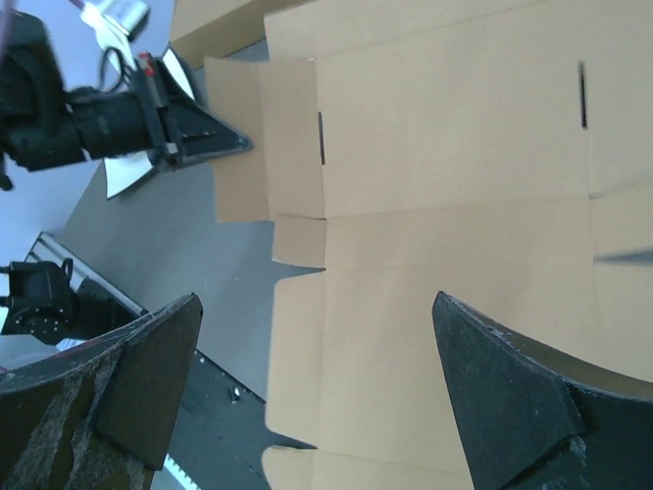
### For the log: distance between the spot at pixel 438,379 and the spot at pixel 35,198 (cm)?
76.9

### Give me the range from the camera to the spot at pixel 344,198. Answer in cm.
45.6

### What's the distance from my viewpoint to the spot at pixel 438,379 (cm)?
36.7

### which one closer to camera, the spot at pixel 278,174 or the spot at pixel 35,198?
spot at pixel 278,174

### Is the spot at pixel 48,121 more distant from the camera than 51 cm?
No.

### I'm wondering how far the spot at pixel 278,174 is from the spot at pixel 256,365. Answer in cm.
22.0

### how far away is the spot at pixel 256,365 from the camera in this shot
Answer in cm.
46.0

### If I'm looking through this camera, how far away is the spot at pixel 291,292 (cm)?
46.7

